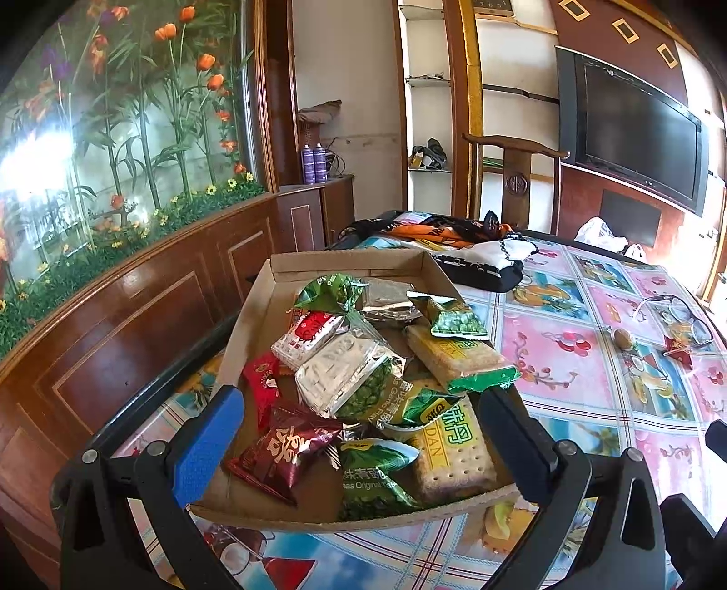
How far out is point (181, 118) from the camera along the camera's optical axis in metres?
0.72

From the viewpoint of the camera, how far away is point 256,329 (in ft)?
0.88

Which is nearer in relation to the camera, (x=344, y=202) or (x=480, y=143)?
(x=480, y=143)

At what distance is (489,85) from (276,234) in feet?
4.56

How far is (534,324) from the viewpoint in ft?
0.91

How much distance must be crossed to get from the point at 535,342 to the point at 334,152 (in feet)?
5.64

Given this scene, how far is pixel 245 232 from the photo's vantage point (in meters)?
1.11

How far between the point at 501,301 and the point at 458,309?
0.463 feet

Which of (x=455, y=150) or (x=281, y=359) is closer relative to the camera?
(x=281, y=359)

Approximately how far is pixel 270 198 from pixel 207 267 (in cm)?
46.4

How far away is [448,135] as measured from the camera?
4.135 ft

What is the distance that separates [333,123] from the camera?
1488mm

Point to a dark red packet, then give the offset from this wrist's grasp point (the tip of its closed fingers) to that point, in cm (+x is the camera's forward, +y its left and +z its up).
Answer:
(282,454), offset (1.0, 4.6, -5.2)

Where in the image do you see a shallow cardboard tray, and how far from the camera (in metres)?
(255,309), 0.276 metres

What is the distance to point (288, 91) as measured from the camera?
1.14 meters

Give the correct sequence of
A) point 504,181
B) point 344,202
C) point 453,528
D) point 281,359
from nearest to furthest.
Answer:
point 453,528 < point 281,359 < point 504,181 < point 344,202

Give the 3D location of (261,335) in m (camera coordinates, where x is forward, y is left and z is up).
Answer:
(0.273, 0.103, -0.030)

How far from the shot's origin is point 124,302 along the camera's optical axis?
63.0 centimetres

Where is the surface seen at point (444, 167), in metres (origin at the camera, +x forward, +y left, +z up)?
(1.313, -0.440, 0.735)

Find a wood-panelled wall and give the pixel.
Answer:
[114,309]
